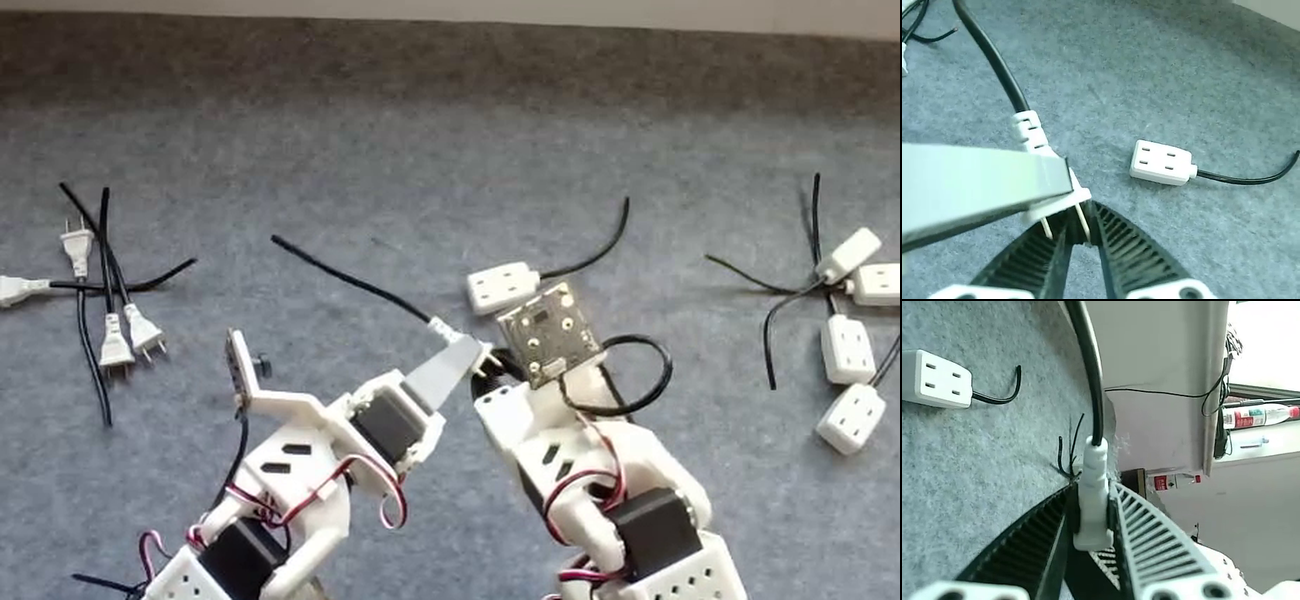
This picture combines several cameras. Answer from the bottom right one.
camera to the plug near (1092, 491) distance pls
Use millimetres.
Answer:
122 mm.
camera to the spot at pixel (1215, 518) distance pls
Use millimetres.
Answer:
1373 mm.
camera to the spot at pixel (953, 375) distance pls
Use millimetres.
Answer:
216 mm.
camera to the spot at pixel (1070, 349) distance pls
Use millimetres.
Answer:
510 mm.
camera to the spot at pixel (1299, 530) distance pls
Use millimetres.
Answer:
1323 mm.
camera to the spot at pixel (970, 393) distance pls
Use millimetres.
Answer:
231 mm.
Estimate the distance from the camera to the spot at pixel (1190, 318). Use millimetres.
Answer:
607 mm.
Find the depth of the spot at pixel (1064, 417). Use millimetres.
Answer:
442 mm.
